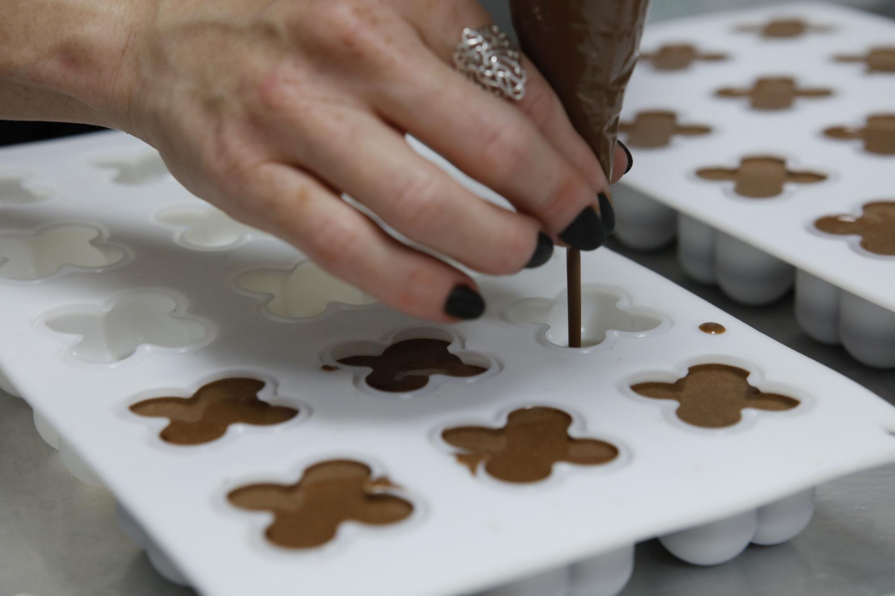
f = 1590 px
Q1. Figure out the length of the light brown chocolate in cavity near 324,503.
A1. Estimated 0.041 metres.

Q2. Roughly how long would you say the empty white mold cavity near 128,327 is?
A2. Around 0.047 metres, longest side.

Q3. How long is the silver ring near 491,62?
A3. Roughly 0.023 metres.

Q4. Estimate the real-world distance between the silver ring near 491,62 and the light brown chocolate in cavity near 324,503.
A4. Roughly 0.116 metres.

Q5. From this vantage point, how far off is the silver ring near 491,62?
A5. Estimated at 0.395 metres.

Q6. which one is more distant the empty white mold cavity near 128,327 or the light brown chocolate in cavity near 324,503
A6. That would be the empty white mold cavity.

